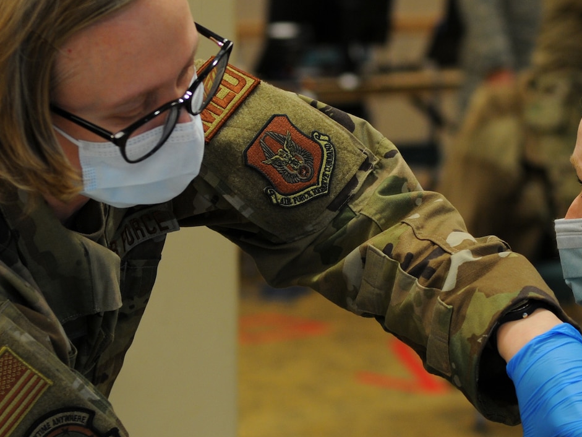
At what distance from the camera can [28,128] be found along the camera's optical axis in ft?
3.19

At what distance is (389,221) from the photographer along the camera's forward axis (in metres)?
1.28

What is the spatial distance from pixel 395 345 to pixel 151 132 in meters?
3.62

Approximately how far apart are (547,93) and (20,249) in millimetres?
2214

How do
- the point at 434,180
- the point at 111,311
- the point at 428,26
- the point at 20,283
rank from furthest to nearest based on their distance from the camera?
the point at 428,26 → the point at 434,180 → the point at 111,311 → the point at 20,283

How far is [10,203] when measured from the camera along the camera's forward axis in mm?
1008

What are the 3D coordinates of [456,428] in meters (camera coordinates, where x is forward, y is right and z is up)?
(3.62, 0.52, -0.66)

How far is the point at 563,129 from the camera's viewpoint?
3003 millimetres

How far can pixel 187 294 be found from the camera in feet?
5.65

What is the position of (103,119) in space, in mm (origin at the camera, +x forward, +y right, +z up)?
(1021, -161, 84)

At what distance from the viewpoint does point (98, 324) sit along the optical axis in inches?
45.6

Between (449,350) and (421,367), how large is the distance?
3.23 metres

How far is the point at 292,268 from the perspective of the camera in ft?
4.29

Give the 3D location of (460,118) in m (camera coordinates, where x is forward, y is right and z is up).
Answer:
(4.32, 0.63, 0.37)

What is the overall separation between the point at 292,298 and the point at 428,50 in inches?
51.9

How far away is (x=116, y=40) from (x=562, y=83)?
221 cm

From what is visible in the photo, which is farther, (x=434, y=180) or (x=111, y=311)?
(x=434, y=180)

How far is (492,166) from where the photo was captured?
311 cm

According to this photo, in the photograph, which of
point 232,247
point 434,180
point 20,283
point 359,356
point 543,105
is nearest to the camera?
point 20,283

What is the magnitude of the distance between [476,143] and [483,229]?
0.24 m

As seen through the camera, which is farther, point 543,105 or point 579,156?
point 543,105

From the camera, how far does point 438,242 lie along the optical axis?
1.23 metres

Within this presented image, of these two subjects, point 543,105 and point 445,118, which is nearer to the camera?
point 543,105
